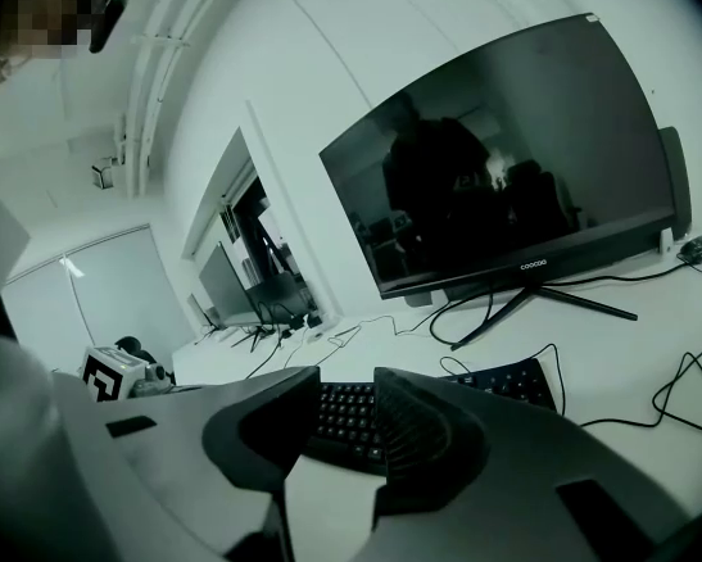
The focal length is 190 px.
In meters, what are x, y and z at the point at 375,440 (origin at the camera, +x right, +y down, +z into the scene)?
(0.031, 0.200, 0.206)

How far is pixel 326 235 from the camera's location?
73.2 cm

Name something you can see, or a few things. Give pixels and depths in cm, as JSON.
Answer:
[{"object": "keyboard", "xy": [513, 383], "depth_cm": 18.1}]

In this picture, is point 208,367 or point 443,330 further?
point 208,367

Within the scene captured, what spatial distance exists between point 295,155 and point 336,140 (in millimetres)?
414

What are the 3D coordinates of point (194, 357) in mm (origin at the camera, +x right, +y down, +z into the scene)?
(-1140, 572, 1146)

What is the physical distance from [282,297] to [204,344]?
1.238m

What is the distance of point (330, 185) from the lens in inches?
25.20

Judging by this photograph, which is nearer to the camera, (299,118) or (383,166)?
(383,166)

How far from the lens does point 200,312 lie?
5.577 ft

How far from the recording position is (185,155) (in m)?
1.161

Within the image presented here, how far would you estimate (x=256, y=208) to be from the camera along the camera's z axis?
51.40 inches

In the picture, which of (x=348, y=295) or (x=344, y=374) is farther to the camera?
(x=348, y=295)

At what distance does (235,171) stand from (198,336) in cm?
218.7

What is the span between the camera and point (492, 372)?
21.2 centimetres

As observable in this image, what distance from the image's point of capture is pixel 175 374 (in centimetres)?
93.7

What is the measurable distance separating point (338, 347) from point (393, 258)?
0.306 metres

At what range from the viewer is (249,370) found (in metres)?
0.616
